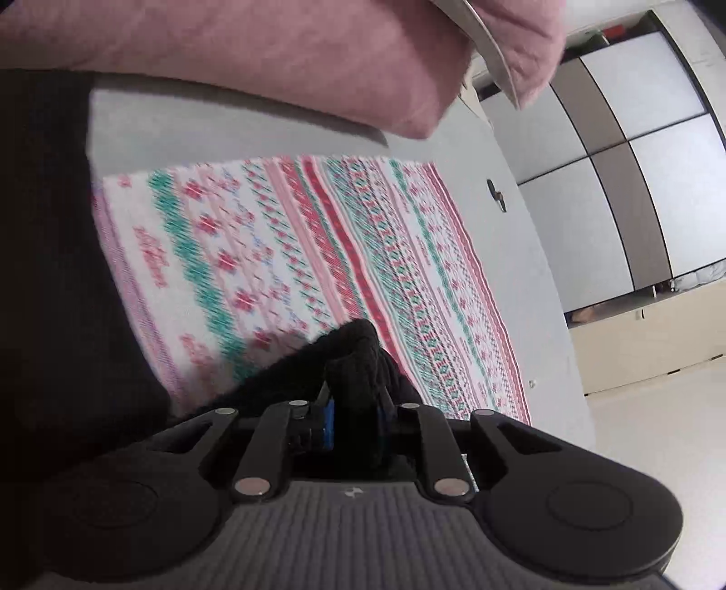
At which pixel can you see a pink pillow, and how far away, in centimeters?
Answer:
<254, 50>, 17 cm
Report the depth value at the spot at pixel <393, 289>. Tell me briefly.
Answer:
It's about 33 cm away.
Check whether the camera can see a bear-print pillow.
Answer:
Nope
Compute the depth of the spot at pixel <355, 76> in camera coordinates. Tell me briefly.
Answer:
24 cm or so.
